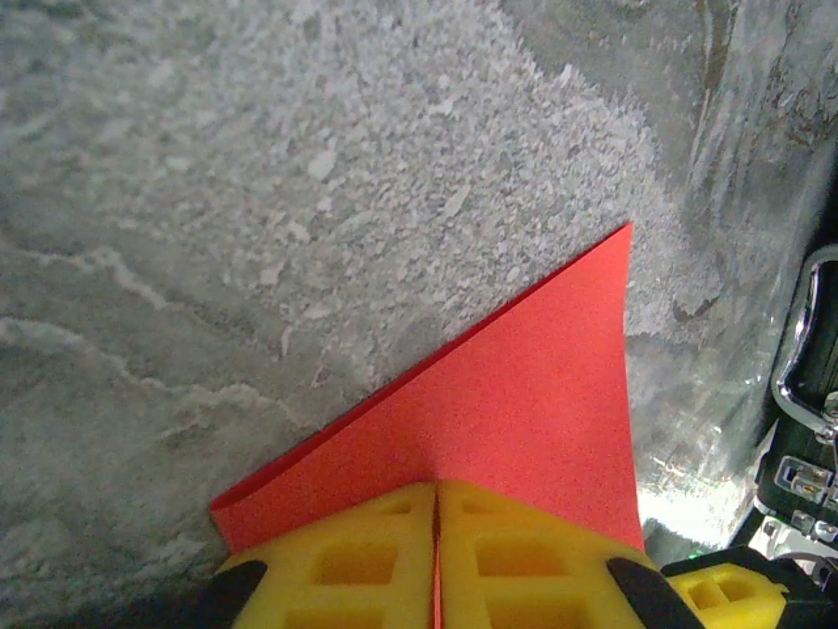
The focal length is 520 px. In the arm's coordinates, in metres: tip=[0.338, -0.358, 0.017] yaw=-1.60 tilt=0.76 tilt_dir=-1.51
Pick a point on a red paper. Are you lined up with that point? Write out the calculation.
Red paper: at (516, 412)
Spot straight below the gripper: (429, 506)
Offset right in the picture ≈ 0.023 m
Offset up in the picture ≈ 0.011 m
Picture right, in the arm's axes = (cos(yaw), sin(yaw)) = (cos(-1.60), sin(-1.60)) = (-0.029, -1.000)
Picture up, in the arm's axes = (-sin(yaw), cos(yaw)) = (1.000, -0.029)
Move = offset right * picture right + offset up * picture up = 0.023 * (-0.029, -1.000) + 0.011 * (1.000, -0.029) = (0.010, -0.023) m
Target = tip + move = (0.338, -0.358) + (0.010, -0.023) = (0.348, -0.381) m
Length of the move = sqrt(0.010^2 + (-0.023)^2) = 0.025 m
Lined up (within 0.02 m)? 0.025 >= 0.02, so no
